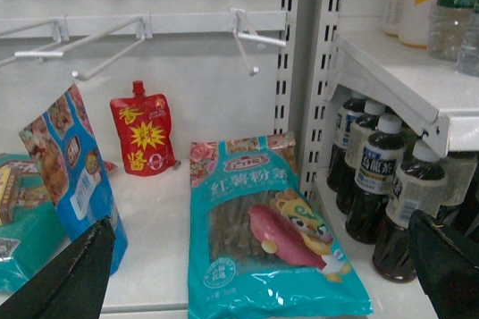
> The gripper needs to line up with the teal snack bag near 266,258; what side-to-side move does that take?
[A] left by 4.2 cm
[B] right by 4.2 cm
B
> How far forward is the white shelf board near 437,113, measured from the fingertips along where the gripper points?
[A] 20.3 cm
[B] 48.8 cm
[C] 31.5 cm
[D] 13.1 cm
A
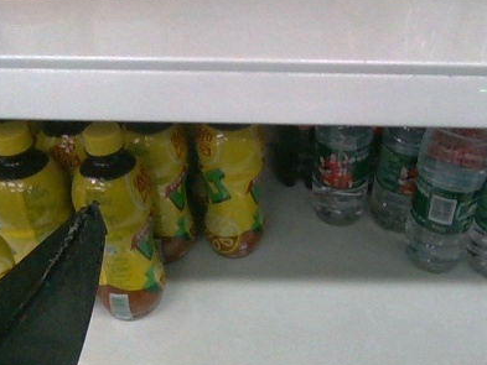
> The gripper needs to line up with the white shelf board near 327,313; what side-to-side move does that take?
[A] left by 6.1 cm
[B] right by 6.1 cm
B
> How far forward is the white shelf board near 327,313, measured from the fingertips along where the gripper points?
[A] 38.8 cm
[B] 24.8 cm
B
